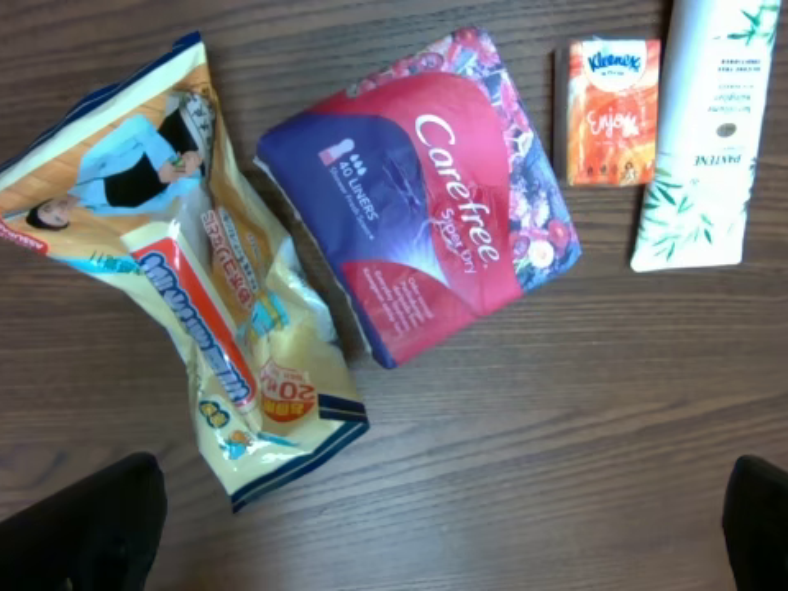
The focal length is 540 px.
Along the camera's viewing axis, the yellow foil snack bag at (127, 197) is 220 mm out.
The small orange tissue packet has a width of 54 mm.
